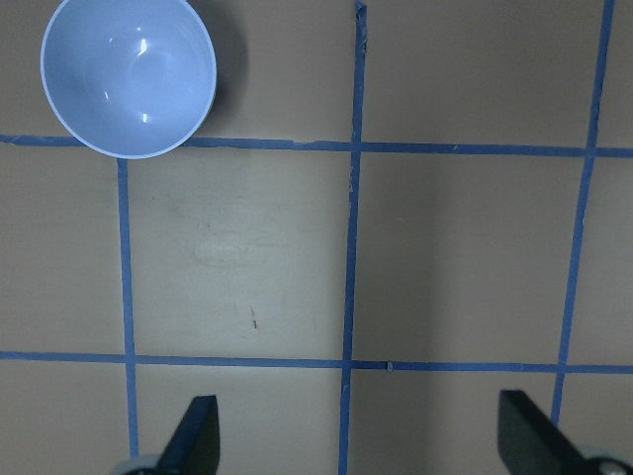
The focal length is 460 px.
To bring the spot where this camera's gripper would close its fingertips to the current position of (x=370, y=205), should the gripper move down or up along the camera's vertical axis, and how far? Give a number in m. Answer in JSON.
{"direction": "up", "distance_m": 0.093}

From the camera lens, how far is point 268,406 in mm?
518

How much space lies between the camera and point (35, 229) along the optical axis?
0.48 meters

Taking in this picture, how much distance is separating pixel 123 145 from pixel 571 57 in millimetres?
437

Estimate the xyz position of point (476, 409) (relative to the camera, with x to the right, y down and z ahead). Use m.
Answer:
(0.178, 0.192, 0.519)

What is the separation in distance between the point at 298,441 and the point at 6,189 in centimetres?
41.7

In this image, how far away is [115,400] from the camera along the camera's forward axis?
1.697ft

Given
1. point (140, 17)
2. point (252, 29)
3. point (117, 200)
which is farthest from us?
point (117, 200)

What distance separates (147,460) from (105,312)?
0.18 metres

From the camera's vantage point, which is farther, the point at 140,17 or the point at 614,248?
the point at 614,248

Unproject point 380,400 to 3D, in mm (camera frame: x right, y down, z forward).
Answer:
(69, 181, 517)

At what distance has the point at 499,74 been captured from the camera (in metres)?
0.45

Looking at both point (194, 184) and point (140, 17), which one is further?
point (194, 184)

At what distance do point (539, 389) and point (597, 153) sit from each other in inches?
10.33

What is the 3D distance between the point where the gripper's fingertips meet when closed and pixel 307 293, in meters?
0.34

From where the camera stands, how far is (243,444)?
0.53 m

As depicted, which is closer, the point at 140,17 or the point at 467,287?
the point at 140,17

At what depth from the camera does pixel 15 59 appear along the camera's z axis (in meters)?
0.45

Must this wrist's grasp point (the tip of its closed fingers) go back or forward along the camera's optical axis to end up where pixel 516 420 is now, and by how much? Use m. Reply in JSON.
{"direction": "back", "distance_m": 0.029}

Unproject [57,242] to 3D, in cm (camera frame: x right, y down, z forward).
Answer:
(-27.6, 0.4, 48.5)

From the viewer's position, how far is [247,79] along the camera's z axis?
45.6cm

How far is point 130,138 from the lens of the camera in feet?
1.40

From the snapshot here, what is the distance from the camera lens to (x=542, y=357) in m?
0.51

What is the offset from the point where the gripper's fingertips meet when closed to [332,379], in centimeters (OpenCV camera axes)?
(0.3, 9.9, 35.2)

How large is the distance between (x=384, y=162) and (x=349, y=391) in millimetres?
255

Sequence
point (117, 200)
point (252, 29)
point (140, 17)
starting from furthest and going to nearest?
point (117, 200)
point (252, 29)
point (140, 17)

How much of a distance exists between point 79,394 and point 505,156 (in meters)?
0.53
